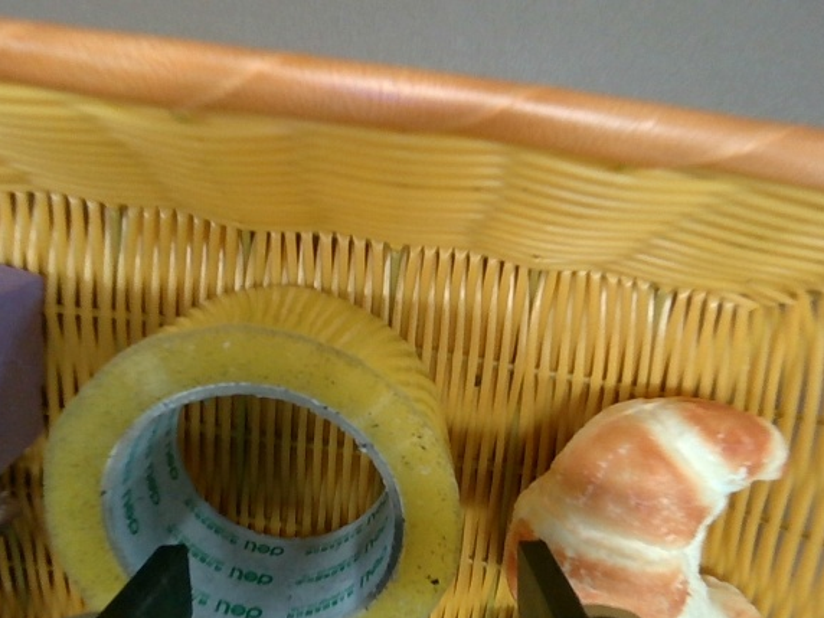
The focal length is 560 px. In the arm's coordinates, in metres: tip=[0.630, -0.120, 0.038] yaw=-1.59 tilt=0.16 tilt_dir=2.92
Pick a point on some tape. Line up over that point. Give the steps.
Tape: pixel (304, 611)
Where the gripper would land: (363, 489)
Error right in the image ≈ -0.017 m
Error up in the image ≈ -0.024 m
Image right, in the arm's axes = (cos(yaw), sin(yaw)) = (cos(-1.59), sin(-1.59)) = (-0.019, -1.000)
Image up, in the arm's axes = (-sin(yaw), cos(yaw)) = (1.000, -0.019)
Move = error right · image right + error up · image up = -0.017 · (-0.019, -1.000) + (-0.024) · (1.000, -0.019) = (-0.024, 0.017) m
New position = tip + move = (0.630, -0.120) + (-0.024, 0.017) = (0.606, -0.103) m
Length of the move = √((-0.024)² + 0.017²) = 0.029 m
Lined up to begin with (within 0.02 m)? 0.029 ≥ 0.02, so no
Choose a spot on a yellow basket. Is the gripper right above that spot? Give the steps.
Yellow basket: pixel (576, 252)
Where the gripper would land: (363, 489)
Error right in the image ≈ 0.063 m
Error up in the image ≈ 0.084 m
Image right, in the arm's axes = (cos(yaw), sin(yaw)) = (cos(-1.59), sin(-1.59)) = (-0.019, -1.000)
Image up, in the arm's axes = (-sin(yaw), cos(yaw)) = (1.000, -0.019)
Move = error right · image right + error up · image up = 0.063 · (-0.019, -1.000) + 0.084 · (1.000, -0.019) = (0.083, -0.065) m
New position = tip + move = (0.630, -0.120) + (0.083, -0.065) = (0.713, -0.185) m
Length of the move = √(0.083² + (-0.065)²) = 0.105 m
Lined up (within 0.02 m)? 0.105 ≥ 0.02, so no
